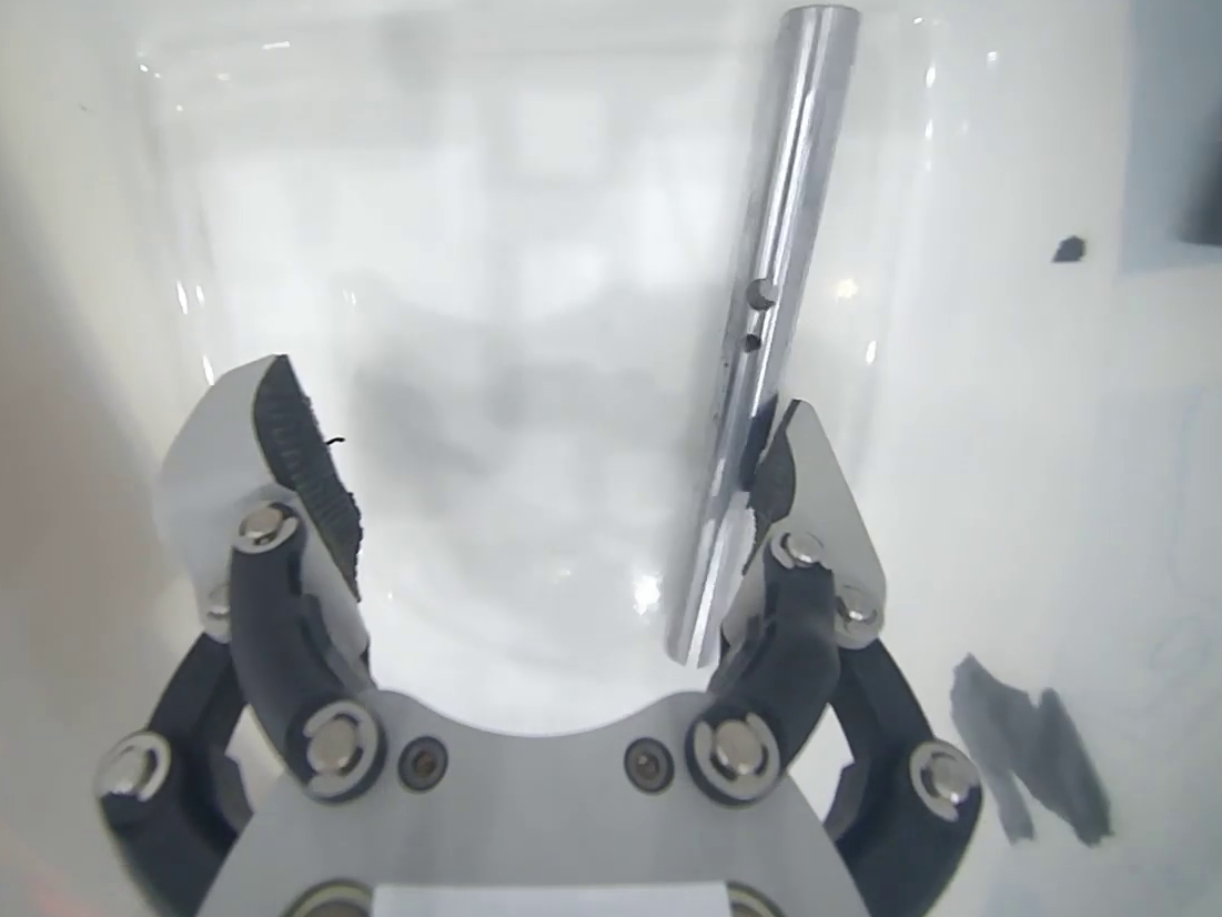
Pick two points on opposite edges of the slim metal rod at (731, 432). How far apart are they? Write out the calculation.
Physical size ≈ 16.3 cm
Edges: (682, 662), (822, 6)
Size in the image = √((822 − 682)² + (662 − 6)²) = 671 px
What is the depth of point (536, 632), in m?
0.162
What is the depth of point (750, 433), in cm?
12.1
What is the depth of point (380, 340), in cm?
13.4
